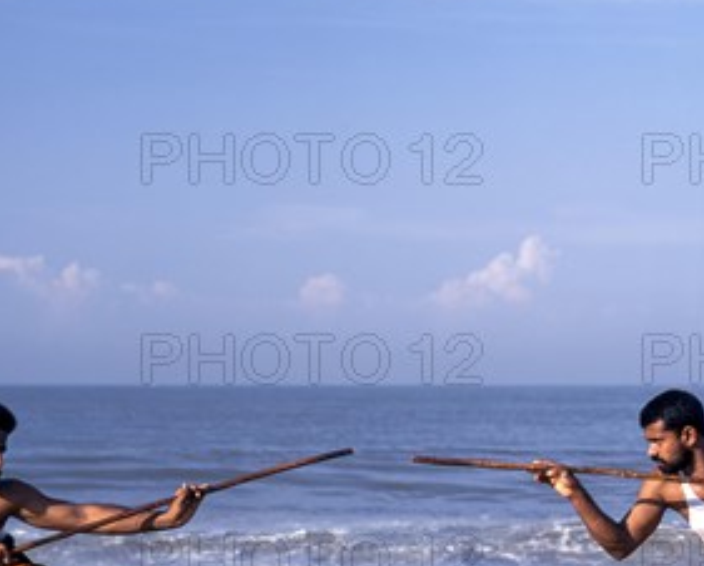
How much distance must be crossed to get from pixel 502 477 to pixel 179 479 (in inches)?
224

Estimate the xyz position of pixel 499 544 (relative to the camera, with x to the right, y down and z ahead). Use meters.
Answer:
(1.28, 2.26, 14.07)

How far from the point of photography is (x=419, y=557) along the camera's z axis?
13.4 metres

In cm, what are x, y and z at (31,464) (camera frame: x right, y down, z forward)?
(-571, 324, 2924)

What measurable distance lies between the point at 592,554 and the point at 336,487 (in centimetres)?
856

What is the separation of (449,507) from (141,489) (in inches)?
257

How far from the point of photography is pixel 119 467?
29.4m

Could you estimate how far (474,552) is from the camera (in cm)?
1362

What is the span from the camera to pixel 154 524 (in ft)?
19.0

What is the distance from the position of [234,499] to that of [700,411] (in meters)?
13.9

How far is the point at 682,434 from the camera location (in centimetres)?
575

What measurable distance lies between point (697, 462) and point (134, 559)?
7.85m

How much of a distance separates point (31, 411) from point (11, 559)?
5185 centimetres

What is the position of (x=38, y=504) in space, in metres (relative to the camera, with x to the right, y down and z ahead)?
(-1.07, 0.76, 5.60)

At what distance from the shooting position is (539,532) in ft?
48.0

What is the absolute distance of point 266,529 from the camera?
15954 millimetres

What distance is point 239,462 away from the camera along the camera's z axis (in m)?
31.7

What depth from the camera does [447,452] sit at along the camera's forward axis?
36552 millimetres
